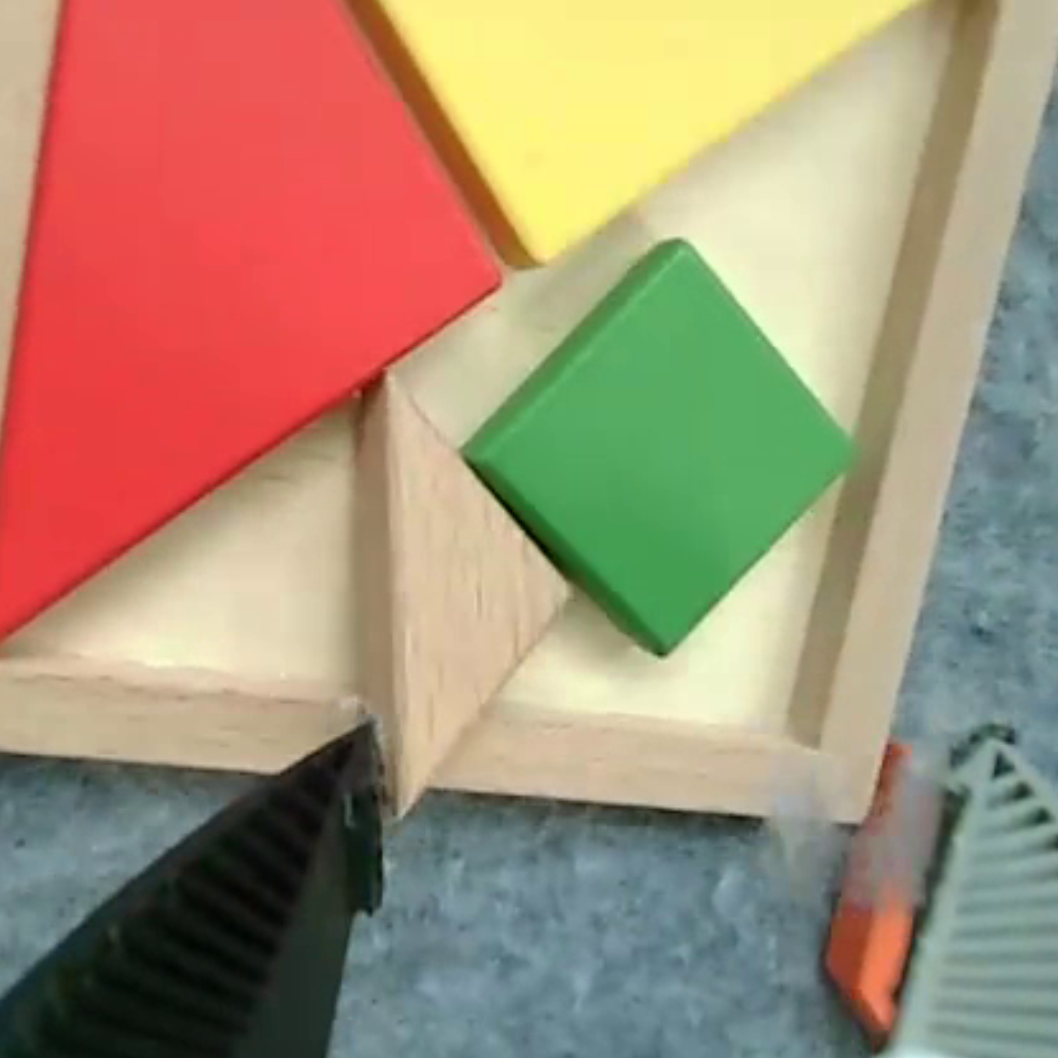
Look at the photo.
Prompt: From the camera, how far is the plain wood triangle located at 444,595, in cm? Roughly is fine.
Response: That's 13 centimetres.

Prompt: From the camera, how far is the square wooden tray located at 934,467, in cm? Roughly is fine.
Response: That's 15 centimetres.

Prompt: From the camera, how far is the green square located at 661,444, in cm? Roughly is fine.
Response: That's 13 centimetres.

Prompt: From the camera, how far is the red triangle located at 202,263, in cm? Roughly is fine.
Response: That's 12 centimetres.

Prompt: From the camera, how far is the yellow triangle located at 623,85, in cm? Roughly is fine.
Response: That's 13 centimetres.

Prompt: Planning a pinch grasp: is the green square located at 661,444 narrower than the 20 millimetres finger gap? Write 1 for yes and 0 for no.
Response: 0

